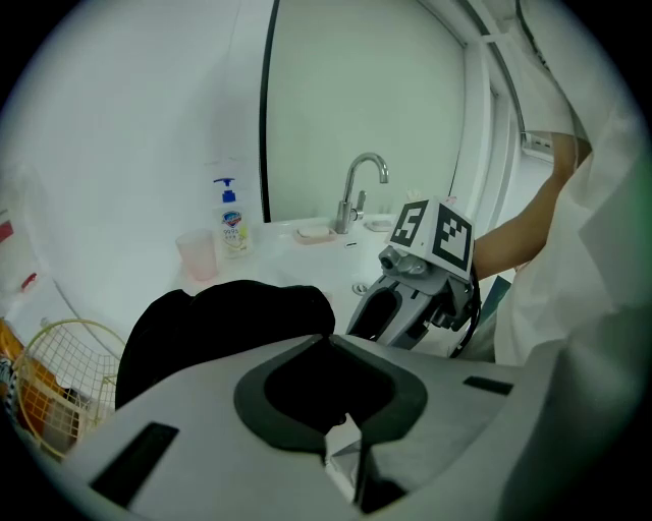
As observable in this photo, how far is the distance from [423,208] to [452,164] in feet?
4.75

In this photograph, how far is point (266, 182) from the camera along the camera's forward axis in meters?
0.53

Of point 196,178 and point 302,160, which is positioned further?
point 302,160

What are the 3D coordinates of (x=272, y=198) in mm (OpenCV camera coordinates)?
(-209, -242, 566)

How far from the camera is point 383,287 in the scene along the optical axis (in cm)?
19.4

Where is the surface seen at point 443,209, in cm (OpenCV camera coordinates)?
(10.9, -4.8, 12.0)

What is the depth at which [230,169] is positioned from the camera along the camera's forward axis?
0.34 m

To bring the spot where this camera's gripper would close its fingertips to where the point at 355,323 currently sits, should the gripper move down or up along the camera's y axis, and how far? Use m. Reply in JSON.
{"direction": "down", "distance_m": 0.031}

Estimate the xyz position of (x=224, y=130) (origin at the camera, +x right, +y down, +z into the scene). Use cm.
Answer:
(-26.1, -33.6, 28.6)

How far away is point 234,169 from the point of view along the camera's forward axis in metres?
0.35

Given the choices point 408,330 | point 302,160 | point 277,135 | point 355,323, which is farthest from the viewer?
point 302,160

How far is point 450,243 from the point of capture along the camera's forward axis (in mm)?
117

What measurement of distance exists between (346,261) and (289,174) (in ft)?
1.31

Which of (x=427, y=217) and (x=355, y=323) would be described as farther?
(x=355, y=323)

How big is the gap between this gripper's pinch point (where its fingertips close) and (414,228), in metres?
0.12

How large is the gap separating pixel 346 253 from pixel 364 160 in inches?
11.49

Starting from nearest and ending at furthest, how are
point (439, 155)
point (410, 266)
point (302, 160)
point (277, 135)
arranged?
point (410, 266) < point (277, 135) < point (302, 160) < point (439, 155)

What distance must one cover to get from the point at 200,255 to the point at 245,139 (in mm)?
320

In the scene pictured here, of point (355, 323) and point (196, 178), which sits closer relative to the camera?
point (355, 323)

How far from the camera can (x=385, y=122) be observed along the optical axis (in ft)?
1.91

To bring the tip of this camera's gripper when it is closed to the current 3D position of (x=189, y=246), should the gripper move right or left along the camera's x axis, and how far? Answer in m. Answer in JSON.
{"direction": "left", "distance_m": 0.269}

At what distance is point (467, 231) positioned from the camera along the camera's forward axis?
0.12 meters

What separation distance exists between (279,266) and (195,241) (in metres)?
0.21

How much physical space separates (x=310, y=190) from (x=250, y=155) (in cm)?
30.2

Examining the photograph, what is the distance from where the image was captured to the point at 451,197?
496 millimetres

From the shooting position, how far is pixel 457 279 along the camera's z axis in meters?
0.12

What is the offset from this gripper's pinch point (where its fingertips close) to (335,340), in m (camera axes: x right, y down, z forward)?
(-0.001, 0.001, -0.012)
